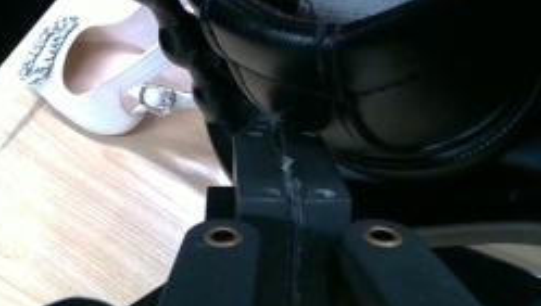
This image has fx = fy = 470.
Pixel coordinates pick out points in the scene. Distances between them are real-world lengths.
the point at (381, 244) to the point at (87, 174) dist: 285 millimeters
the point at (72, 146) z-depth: 336 millimeters
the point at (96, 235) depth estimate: 296 millimeters
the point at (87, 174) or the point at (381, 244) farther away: the point at (87, 174)
